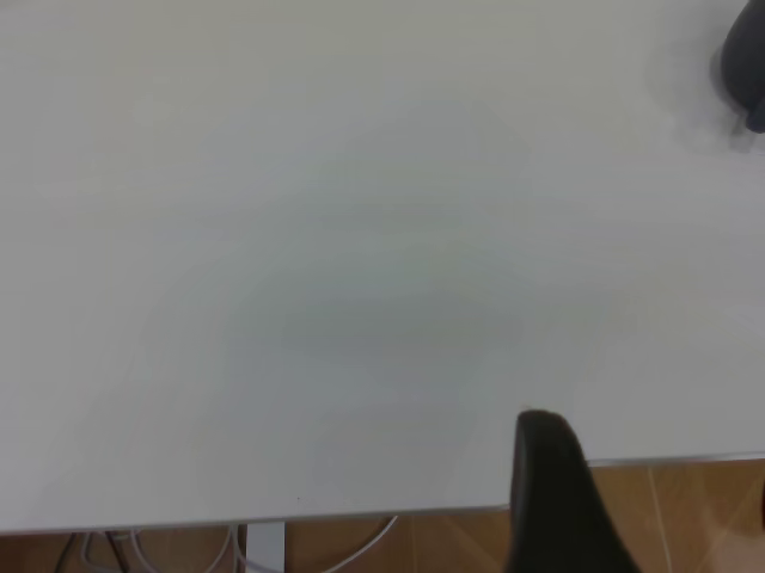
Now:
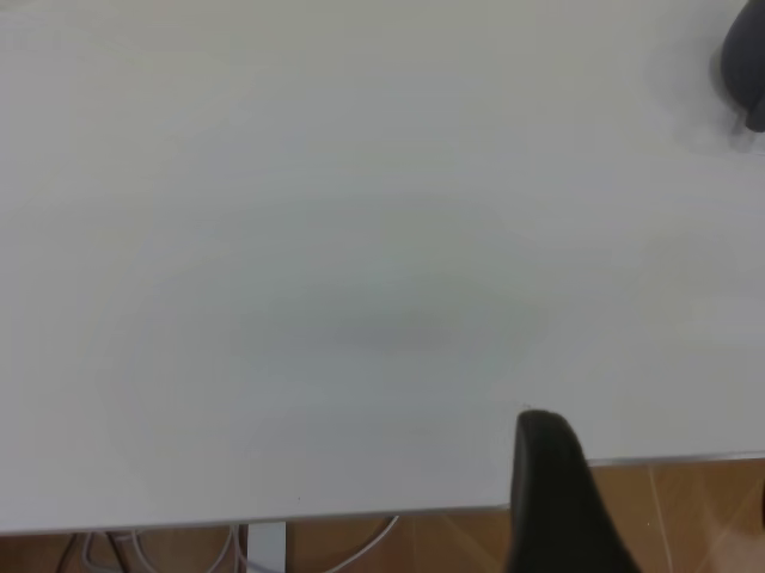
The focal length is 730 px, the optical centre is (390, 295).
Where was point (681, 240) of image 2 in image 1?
[682, 241]
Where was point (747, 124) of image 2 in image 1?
[748, 125]
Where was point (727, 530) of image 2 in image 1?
[726, 531]
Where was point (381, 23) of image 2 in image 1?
[382, 23]
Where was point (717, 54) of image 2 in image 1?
[718, 55]
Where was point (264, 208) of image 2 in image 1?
[265, 208]
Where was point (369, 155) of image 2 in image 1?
[370, 156]
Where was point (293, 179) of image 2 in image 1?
[294, 179]
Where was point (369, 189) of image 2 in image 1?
[370, 189]
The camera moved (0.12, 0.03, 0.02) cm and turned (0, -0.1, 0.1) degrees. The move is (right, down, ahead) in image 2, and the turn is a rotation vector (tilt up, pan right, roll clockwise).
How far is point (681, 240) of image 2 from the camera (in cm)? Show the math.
Same point in image 1: (682, 241)
Lens distortion: small
With the camera's turn undone = (682, 241) rotated by (0, 0.1, -0.1) degrees = (683, 240)
Disparity in x = 683 - 681 = 2 px, too small to triangulate
Depth: about 52.4 cm
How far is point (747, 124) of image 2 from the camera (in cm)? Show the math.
Same point in image 1: (748, 125)
Lens distortion: small
With the camera's turn undone = (748, 125) rotated by (0, 0.1, -0.1) degrees = (749, 124)
Disparity in x = 749 - 747 = 2 px, too small to triangulate
Depth: about 55.3 cm
